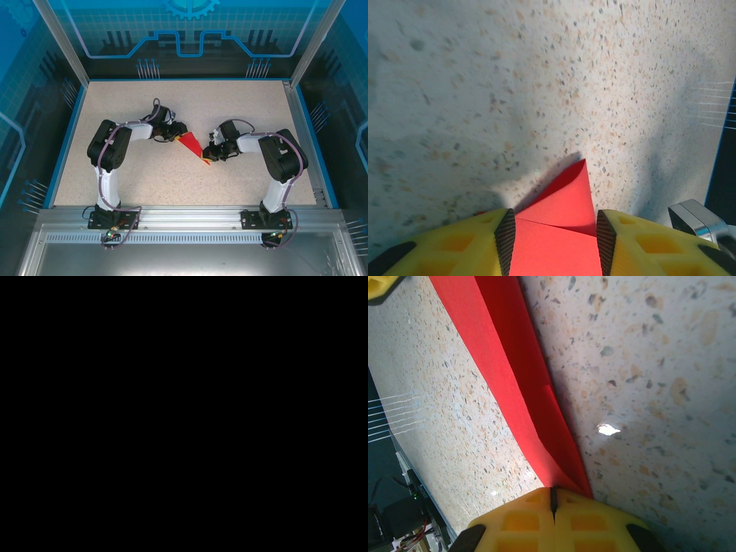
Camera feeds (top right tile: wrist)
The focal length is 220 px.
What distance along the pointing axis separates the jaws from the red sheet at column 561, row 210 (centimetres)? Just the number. 1.9
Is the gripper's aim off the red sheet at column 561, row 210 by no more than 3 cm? yes
